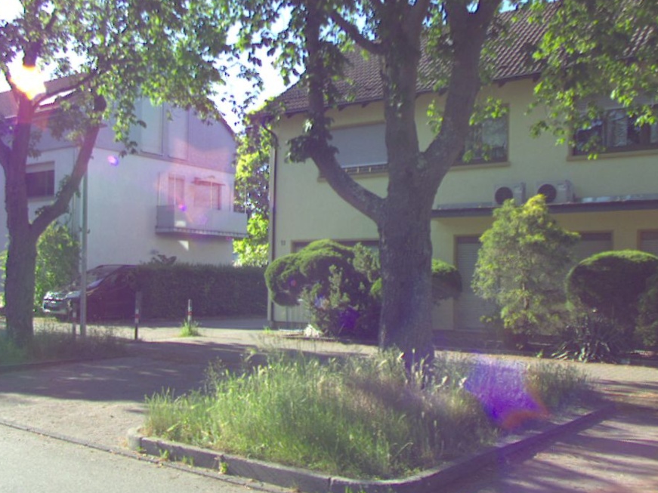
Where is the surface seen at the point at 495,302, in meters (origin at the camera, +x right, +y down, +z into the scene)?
(3.27, 1.09, 15.46)

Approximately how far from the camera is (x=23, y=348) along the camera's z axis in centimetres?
1293

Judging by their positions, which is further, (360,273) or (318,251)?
(318,251)

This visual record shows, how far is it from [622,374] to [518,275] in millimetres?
3045

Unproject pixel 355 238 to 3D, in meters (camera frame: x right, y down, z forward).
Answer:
(0.64, -0.21, 20.02)

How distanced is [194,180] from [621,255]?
1898 centimetres

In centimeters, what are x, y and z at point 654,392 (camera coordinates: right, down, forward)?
(441, 195, 1083)

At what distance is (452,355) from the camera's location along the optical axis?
27.2 ft

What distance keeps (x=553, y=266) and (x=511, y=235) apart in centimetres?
92

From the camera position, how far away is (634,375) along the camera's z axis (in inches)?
497

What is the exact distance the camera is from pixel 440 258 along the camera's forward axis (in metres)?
18.7

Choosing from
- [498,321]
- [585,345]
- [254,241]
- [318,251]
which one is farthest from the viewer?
[254,241]

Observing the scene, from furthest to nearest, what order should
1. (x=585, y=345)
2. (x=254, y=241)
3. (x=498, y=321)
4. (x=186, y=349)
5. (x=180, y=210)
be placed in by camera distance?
(x=254, y=241), (x=180, y=210), (x=186, y=349), (x=498, y=321), (x=585, y=345)

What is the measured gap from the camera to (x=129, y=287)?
2435 cm

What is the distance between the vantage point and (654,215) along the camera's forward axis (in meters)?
16.2

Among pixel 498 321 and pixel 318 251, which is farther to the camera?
pixel 318 251

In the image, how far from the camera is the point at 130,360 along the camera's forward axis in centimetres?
1373

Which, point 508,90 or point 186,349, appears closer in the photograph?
point 186,349

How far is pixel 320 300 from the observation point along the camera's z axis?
684 inches

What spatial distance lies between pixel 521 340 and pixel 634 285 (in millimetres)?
2373

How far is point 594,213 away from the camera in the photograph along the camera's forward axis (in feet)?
51.7

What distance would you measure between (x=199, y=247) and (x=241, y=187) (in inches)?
315

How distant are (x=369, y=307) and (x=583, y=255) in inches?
189
